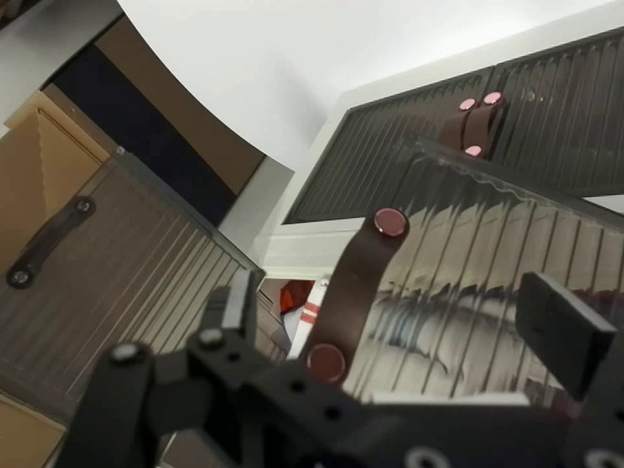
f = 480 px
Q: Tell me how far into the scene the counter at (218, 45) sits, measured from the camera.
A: 72.9 cm
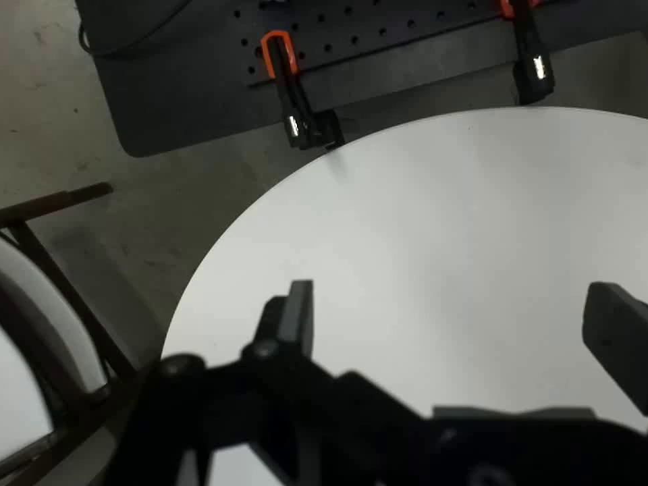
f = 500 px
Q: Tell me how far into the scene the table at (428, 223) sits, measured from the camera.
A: 53.3 cm
